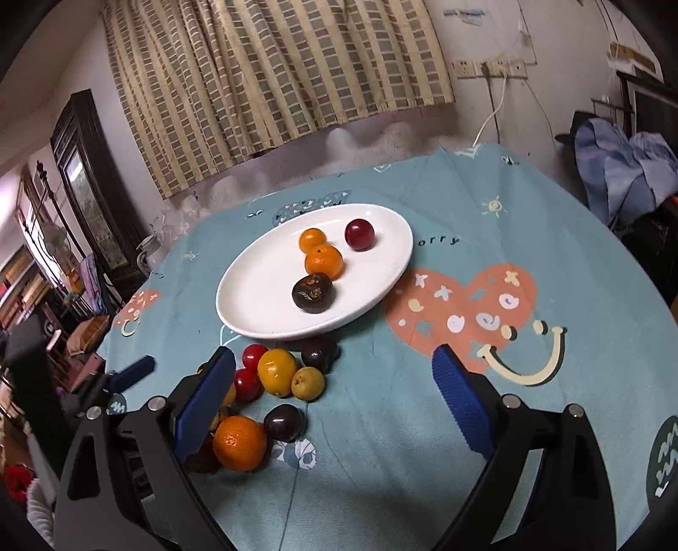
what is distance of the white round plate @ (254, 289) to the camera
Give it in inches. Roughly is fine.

14

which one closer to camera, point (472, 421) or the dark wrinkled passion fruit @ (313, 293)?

point (472, 421)

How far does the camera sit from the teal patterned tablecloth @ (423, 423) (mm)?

153

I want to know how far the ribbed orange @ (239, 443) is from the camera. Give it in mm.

148

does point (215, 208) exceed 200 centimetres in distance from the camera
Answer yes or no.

no

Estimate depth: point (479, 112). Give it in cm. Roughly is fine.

78

